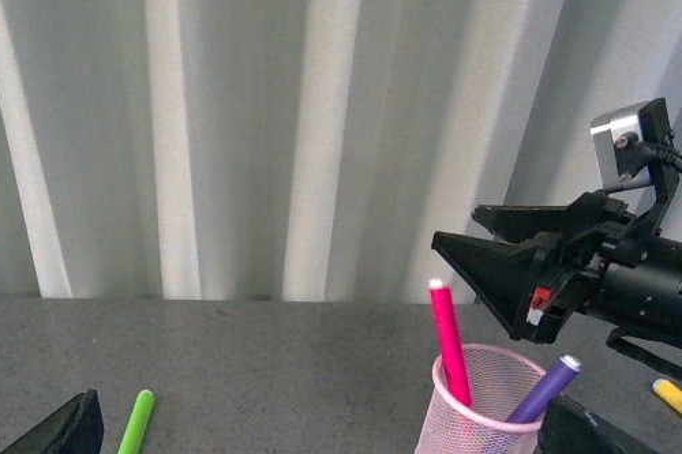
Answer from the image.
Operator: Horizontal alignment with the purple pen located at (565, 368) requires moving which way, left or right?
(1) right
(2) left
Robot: 1
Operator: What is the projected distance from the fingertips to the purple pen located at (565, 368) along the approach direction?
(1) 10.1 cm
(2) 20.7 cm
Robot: 2
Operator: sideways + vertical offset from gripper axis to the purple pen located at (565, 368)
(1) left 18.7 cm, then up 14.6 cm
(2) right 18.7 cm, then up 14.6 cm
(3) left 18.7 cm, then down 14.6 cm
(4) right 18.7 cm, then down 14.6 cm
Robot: 4
